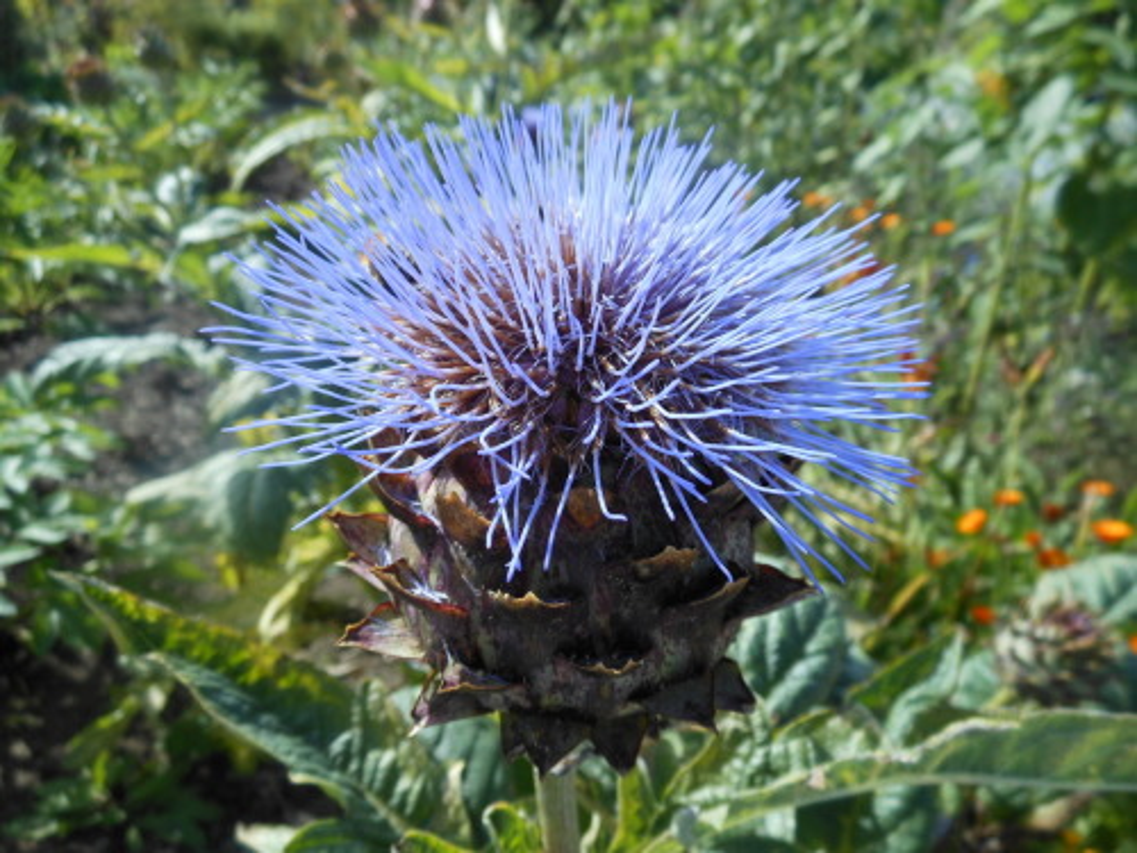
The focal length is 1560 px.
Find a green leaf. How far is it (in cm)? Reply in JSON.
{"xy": [287, 713], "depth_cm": 36.7}
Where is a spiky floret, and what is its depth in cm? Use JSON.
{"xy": [578, 324], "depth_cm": 31.6}
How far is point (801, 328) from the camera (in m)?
0.320
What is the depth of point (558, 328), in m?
0.322
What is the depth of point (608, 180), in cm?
33.4
